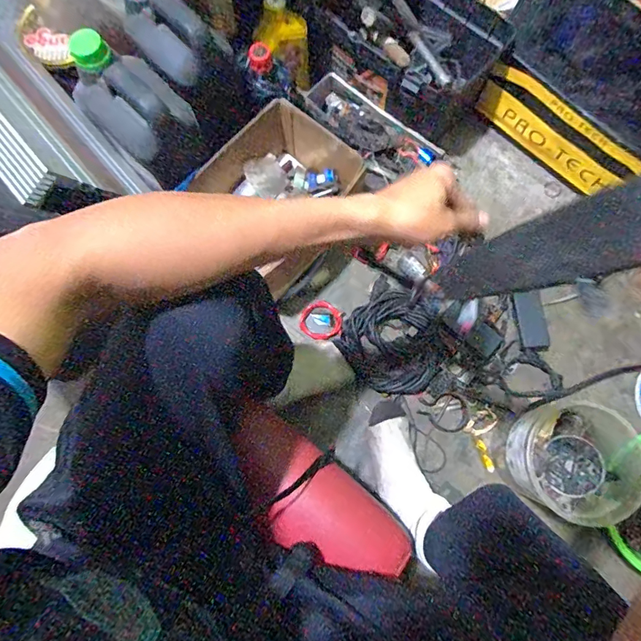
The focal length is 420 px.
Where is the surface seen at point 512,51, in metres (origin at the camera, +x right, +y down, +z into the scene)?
(0.346, -0.484, 0.761)

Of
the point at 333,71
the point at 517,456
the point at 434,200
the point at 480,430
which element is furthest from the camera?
the point at 333,71

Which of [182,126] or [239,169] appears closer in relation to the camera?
[182,126]

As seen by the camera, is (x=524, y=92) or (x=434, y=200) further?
(x=524, y=92)

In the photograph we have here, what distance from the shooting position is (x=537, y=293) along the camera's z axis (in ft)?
2.698

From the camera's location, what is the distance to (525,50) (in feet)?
2.447

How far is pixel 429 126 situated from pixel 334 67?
22.6 centimetres

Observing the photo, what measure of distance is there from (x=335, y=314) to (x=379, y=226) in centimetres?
48.0

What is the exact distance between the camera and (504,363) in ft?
2.610

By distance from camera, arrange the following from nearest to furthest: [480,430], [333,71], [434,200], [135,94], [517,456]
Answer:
[434,200]
[135,94]
[517,456]
[480,430]
[333,71]

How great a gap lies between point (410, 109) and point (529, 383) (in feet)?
1.955

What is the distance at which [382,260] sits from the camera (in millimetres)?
858

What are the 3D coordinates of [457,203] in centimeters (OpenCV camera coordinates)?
(12.9, -11.0, 39.8)

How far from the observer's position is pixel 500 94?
853 mm

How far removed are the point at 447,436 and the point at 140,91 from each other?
0.748 meters

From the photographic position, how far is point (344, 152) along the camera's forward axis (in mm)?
739

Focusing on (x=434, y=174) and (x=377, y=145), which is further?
(x=377, y=145)

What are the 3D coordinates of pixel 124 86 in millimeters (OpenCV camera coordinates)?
(-273, -326, 588)

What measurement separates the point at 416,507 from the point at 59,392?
1.809ft

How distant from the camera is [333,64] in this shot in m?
0.846

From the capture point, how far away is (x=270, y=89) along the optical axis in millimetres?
753

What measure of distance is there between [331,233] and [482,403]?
563 mm

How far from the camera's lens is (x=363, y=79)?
842 millimetres
